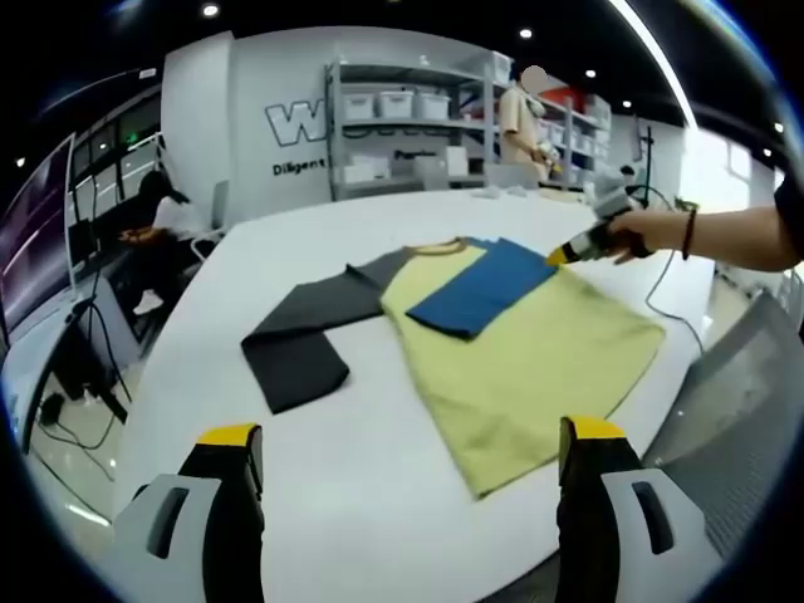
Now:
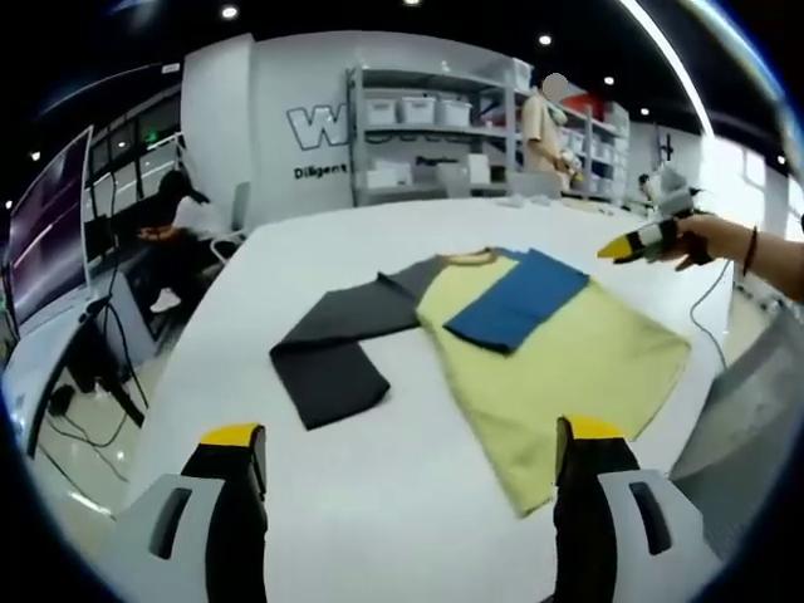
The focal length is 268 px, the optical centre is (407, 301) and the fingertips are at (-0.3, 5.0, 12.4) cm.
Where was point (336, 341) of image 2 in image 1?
[303, 331]
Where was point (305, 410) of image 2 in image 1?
[272, 396]
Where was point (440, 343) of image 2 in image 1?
[401, 330]
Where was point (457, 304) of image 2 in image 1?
[421, 293]
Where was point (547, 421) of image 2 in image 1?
[505, 405]
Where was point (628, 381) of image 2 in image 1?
[596, 366]
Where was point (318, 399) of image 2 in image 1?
[284, 386]
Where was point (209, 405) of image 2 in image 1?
[186, 396]
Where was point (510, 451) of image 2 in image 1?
[466, 434]
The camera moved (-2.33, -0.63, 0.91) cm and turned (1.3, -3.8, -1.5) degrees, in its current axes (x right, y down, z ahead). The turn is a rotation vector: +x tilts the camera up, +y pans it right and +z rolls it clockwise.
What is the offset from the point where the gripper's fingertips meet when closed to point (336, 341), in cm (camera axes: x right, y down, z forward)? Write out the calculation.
Same point in image 1: (303, 331)
Lens distortion: too large to triangulate
Depth by eye ≈ 29.6 cm
Right of the camera ≈ -8.2 cm
Down from the camera ≈ 4.6 cm
Offset = (right, down, depth) - fingertips = (-8.2, 4.6, 29.6) - (-0.3, 5.0, 12.4) = (-7.9, -0.4, 17.2) cm
Is that point where the fingertips would close? no
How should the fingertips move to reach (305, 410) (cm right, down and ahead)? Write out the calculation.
Same point in image 1: (272, 396)
Lens distortion: too large to triangulate
Depth by eye ≈ 21.3 cm
Right of the camera ≈ -9.1 cm
Down from the camera ≈ 9.8 cm
Offset = (right, down, depth) - fingertips = (-9.1, 9.8, 21.3) - (-0.3, 5.0, 12.4) = (-8.8, 4.8, 8.9) cm
Is that point where the fingertips would close? no
